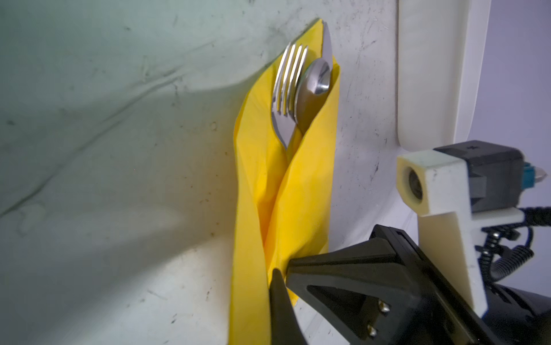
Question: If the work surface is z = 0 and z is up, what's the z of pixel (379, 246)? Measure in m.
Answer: 0.053 meters

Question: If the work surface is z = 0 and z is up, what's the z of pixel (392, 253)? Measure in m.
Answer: 0.062 meters

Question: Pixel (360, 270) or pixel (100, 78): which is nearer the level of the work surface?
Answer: pixel (100, 78)

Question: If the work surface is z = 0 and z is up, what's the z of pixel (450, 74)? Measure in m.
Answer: 0.057 meters

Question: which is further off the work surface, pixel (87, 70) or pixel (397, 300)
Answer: pixel (397, 300)

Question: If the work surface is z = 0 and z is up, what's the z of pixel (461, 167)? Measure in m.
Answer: 0.092 meters

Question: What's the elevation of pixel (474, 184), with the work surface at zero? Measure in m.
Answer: 0.097 meters

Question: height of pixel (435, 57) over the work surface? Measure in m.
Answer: 0.043 meters

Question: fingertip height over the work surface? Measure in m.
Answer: 0.040 meters

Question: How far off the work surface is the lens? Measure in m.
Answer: 0.104 meters

